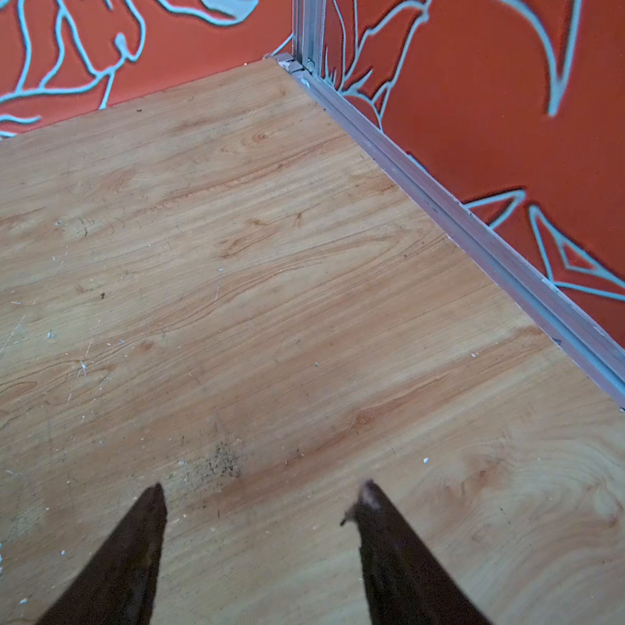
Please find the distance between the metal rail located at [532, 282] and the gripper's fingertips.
346 millimetres
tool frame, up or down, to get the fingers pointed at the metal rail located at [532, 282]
down
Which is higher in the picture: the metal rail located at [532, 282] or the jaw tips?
the metal rail located at [532, 282]
